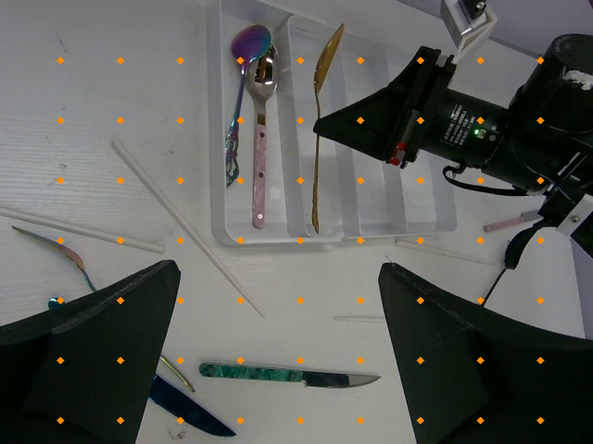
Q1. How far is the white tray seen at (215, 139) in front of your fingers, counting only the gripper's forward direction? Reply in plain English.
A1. For the fingertips to be even with the white tray seen at (215, 139), the arm must advance 22.9 cm.

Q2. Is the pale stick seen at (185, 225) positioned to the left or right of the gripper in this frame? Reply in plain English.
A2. The pale stick seen at (185, 225) is positioned to the gripper's left.

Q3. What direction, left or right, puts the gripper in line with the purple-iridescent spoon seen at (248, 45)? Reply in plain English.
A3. Aligning the TCP with the purple-iridescent spoon seen at (248, 45) requires a shift to the left.

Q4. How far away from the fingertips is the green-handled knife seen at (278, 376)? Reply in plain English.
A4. Measured at the fingertips, my distance to the green-handled knife seen at (278, 376) is 27.6 cm.

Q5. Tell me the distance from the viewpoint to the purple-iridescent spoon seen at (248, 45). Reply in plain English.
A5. Relative to the camera, the purple-iridescent spoon seen at (248, 45) sits at a depth of 39.2 cm.

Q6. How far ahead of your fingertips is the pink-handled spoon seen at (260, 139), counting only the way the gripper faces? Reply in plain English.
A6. Ignoring sideways offset, the pink-handled spoon seen at (260, 139) is ahead of the fingertips along the gripper's axis by 24.9 cm.

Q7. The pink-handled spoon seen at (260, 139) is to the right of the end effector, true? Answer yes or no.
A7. no

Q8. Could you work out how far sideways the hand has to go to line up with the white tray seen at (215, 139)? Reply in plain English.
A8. Measured left/right from the fingertips, the white tray seen at (215, 139) sits 7.7 cm left.

